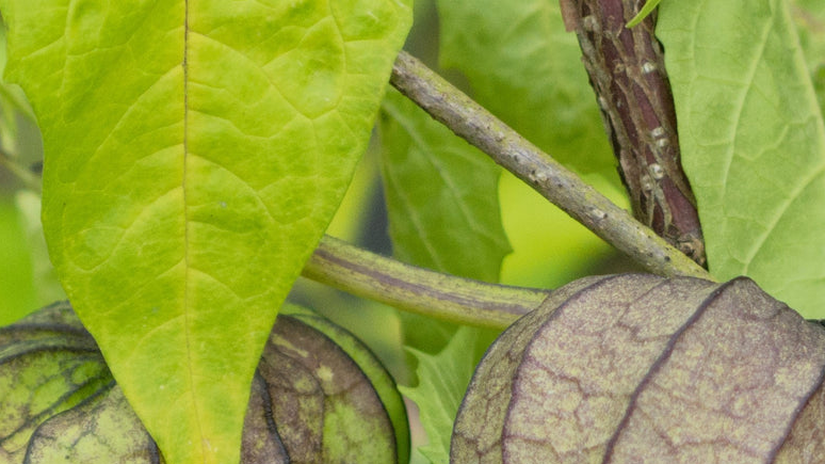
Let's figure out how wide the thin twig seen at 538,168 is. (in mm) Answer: 3 millimeters.
